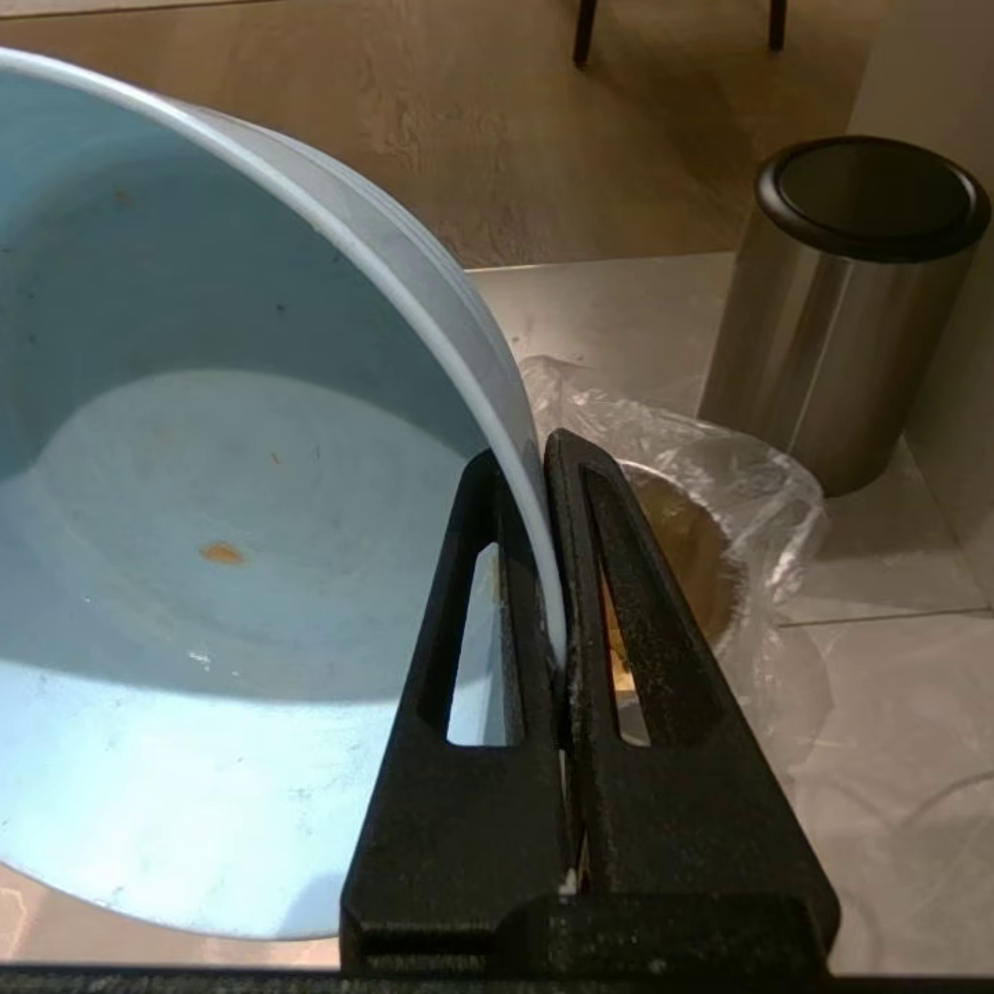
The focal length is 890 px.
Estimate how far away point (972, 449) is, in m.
0.874
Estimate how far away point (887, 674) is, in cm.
82.9
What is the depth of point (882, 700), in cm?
81.3
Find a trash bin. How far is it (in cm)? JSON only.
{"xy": [871, 216], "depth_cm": 77.5}
